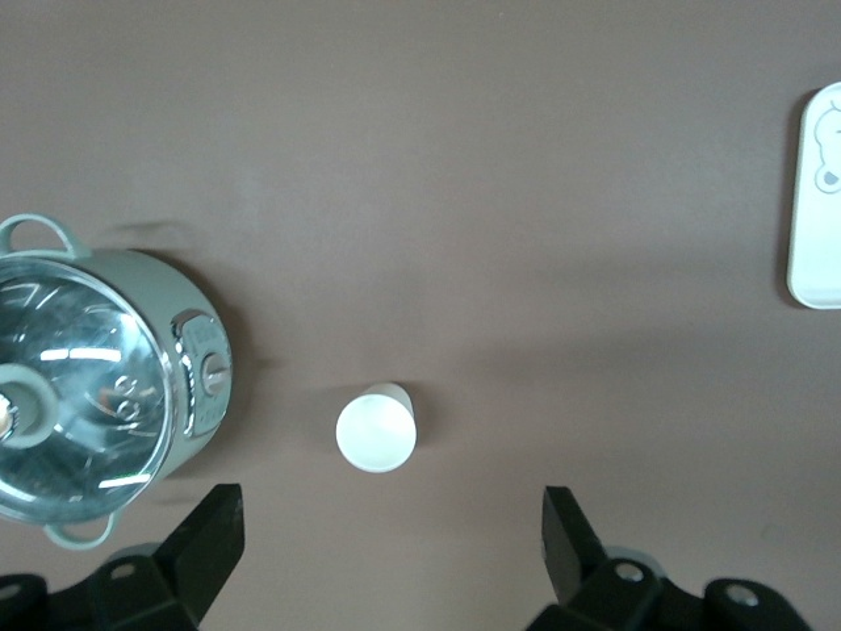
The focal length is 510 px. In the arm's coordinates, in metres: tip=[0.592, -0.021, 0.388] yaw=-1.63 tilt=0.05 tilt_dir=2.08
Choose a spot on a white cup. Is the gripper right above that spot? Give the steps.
White cup: at (375, 427)
Spot straight below the gripper: (431, 336)
Offset right in the picture ≈ -0.053 m
Offset up in the picture ≈ -0.075 m
Picture right, in the arm's axes = (cos(yaw), sin(yaw)) = (cos(-1.63), sin(-1.63)) = (-0.059, -0.998)
Picture up, in the arm's axes = (-sin(yaw), cos(yaw)) = (0.998, -0.059)
Move = offset right × picture right + offset up × picture up = -0.053 × (-0.059, -0.998) + (-0.075) × (0.998, -0.059) = (-0.072, 0.057) m
Target = tip + move = (0.592, -0.021) + (-0.072, 0.057) = (0.520, 0.036) m
Distance to move = √((-0.072)² + 0.057²) = 0.092 m
Lined up (within 0.02 m)? 0.092 ≥ 0.02, so no
